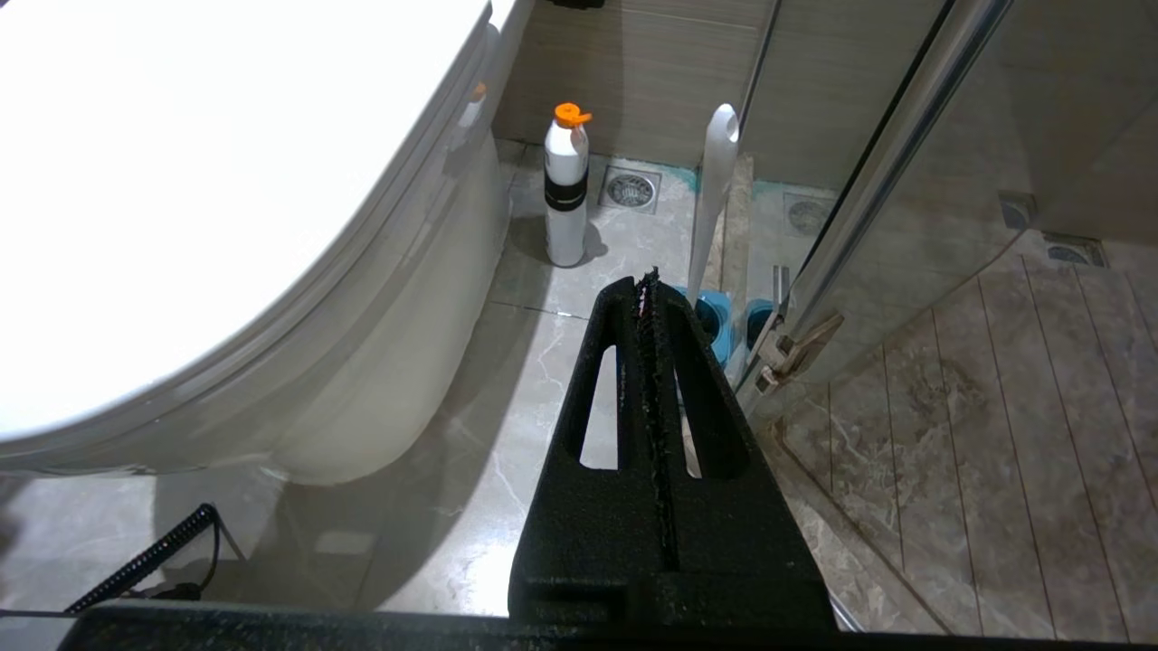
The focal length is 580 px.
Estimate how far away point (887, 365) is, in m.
0.783
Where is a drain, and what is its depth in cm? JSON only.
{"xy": [629, 188], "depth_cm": 98.7}
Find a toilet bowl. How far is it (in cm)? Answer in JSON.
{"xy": [255, 215], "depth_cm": 37.1}
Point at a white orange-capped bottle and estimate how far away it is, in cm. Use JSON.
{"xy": [564, 143], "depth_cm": 71.1}
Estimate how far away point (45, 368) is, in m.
0.311
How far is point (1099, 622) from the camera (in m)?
0.619
